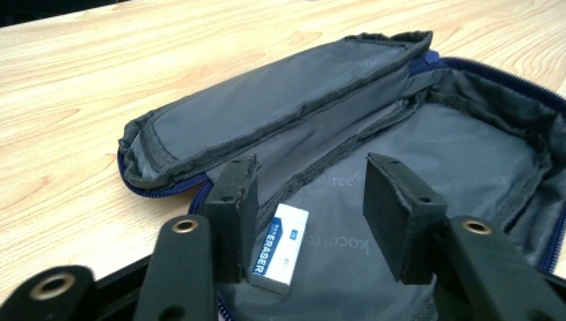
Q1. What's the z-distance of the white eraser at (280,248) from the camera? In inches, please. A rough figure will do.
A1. I'd say 6 in.

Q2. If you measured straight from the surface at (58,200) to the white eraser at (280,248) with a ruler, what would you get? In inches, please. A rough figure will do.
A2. 6 in or so.

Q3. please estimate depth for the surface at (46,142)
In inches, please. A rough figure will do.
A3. It's roughly 8 in from the lens.

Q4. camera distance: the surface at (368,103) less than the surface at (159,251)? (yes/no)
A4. No.

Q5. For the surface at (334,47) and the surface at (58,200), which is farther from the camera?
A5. It would be the surface at (334,47).

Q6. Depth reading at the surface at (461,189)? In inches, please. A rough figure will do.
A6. Roughly 7 in.

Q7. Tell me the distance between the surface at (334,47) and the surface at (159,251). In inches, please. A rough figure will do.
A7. Best guess: 8 in.

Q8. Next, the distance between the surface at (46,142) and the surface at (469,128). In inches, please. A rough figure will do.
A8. Around 12 in.

